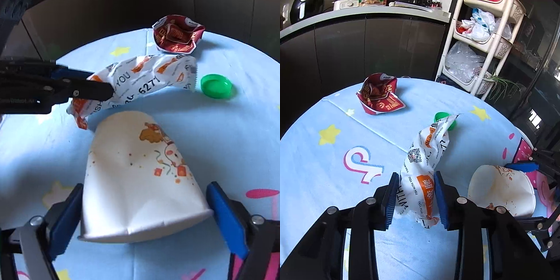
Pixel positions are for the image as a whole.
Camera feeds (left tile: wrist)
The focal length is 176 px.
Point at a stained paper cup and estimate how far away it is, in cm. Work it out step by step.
Position in the image: (135, 176)
Endpoints: (85, 174), (196, 181)
Span in the image = sqrt((196 - 85)^2 + (181 - 174)^2) = 111 px
Real span ≈ 6.8 cm
Distance from the camera = focal length * real span / span in the image = 176 * 6.8 / 111 = 10.8 cm
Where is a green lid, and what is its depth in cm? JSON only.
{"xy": [216, 86], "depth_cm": 18.7}
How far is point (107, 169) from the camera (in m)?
0.101
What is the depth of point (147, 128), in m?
0.123
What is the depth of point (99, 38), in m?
0.689
